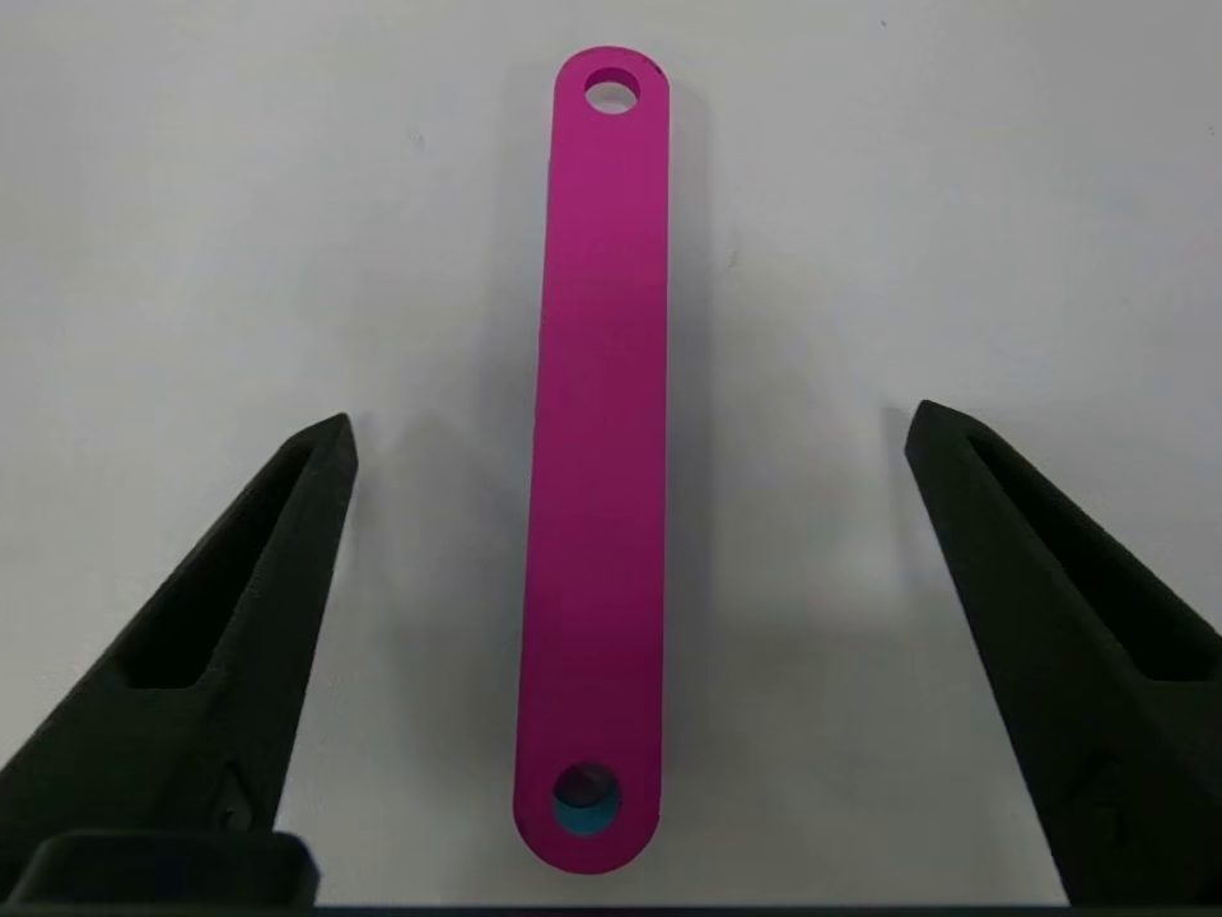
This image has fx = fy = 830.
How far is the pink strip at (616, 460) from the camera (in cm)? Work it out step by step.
True size ≈ 1.9 cm
Edge pixels: (533, 456), (664, 463)
Size in the image = √((664 - 533)² + (463 - 456)²) = 131 px
Distance = focal length · true size / size in the image = 830 · 1.9 / 131 = 12.0 cm
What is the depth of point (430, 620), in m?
0.13
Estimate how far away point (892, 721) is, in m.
0.13
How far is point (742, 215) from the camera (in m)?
0.15
